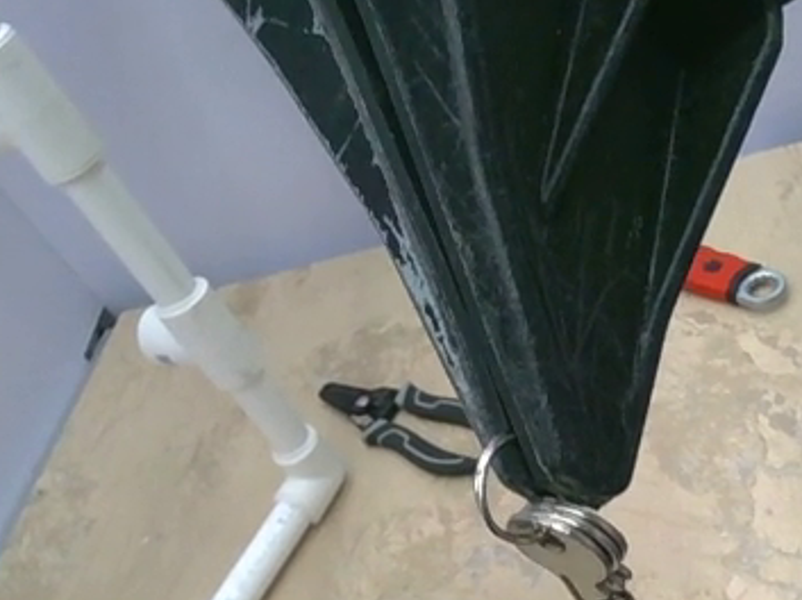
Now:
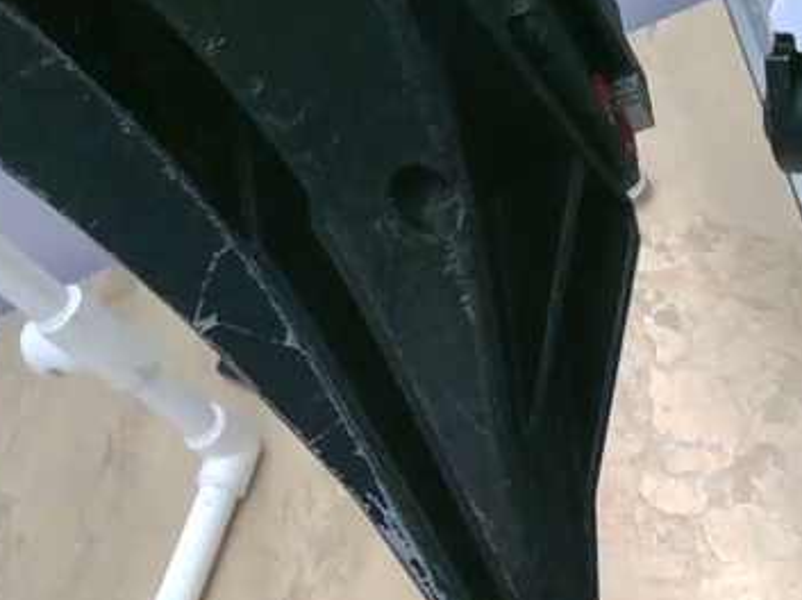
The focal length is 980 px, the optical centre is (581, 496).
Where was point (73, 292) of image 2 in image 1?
[201, 283]
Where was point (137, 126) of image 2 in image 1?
moved
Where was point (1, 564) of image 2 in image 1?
[66, 545]
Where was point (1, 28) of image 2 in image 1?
moved
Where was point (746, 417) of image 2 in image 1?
out of view
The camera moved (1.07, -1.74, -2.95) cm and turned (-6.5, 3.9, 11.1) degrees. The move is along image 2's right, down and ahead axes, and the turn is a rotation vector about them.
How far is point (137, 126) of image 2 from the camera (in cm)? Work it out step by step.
Same point in image 1: it moved, so can't triangulate
Estimated depth: about 10.9 cm
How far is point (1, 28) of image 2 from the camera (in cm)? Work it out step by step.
Same point in image 1: it moved, so can't triangulate
Estimated depth: about 9.7 cm
